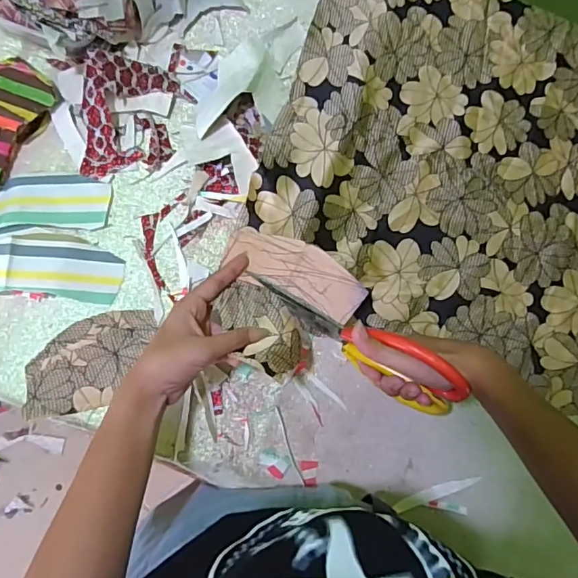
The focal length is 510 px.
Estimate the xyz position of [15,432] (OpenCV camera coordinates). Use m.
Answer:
(-0.615, 0.322, 1.153)

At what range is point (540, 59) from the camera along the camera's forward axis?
0.551 meters

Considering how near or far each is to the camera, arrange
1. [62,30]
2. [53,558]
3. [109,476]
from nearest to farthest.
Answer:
[53,558] < [109,476] < [62,30]

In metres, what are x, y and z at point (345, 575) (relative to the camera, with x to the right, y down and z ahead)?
(0.028, 0.144, 0.261)

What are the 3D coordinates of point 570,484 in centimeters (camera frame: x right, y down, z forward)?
(18.9, 13.2, 34.8)

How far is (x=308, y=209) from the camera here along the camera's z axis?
489mm

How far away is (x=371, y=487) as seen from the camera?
0.483m

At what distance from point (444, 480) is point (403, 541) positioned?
213mm

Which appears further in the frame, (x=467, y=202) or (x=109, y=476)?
(x=467, y=202)

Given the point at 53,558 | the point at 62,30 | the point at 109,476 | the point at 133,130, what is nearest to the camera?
the point at 53,558

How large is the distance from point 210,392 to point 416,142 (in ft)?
1.074

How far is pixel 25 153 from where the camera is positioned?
504mm

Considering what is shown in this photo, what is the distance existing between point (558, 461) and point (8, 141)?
0.540m

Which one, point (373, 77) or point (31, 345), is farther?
point (373, 77)

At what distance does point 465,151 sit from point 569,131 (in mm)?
121

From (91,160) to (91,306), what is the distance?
0.474 ft

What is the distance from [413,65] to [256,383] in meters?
0.374

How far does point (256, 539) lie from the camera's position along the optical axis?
0.283 meters

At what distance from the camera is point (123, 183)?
1.644ft

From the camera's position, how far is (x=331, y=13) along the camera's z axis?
541 millimetres

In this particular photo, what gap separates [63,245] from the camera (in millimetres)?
484

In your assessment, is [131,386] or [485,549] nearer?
[131,386]

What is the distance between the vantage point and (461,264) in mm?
517
